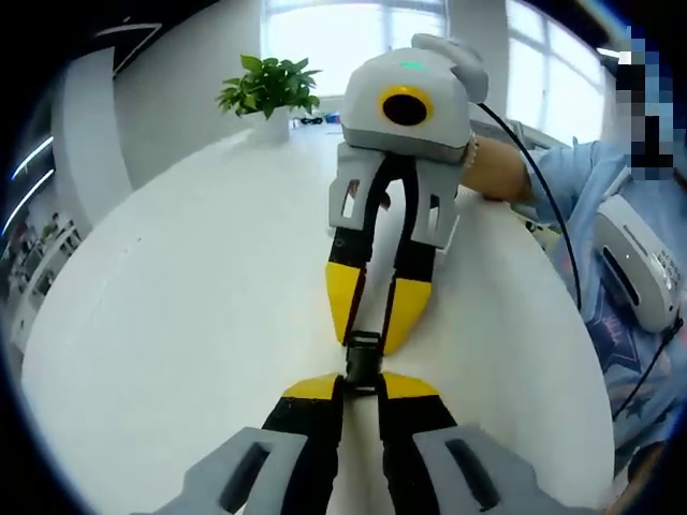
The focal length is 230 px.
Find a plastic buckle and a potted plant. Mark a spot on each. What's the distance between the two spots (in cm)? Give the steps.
Plastic buckle: at (363, 346), depth ≈ 12.5 cm
Potted plant: at (273, 86), depth ≈ 52.7 cm
Difference across the image ≈ 69.1 cm
Depth difference = 52.7 - 12.5 = 40.2 cm
Distance = √(difference across the image² + depth difference²) = √(69.1² + 40.2²) = 79.9 cm
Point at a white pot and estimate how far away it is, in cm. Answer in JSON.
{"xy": [271, 131], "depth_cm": 66.2}
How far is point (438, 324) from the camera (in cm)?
14.9
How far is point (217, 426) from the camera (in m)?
0.09
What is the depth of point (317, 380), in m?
0.09
